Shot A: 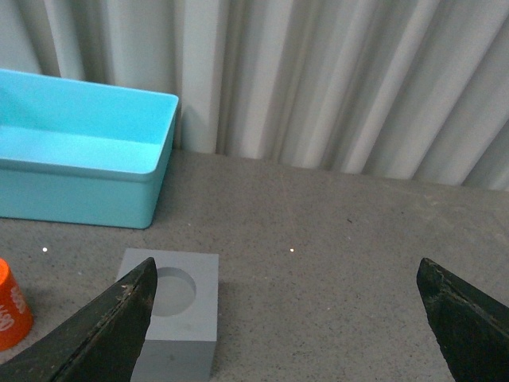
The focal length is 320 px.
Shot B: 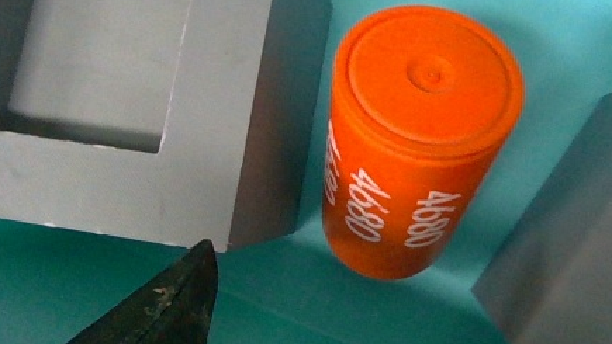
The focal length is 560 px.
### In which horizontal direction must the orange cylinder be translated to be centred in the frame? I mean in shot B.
left

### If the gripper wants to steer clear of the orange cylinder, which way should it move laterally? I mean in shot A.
right

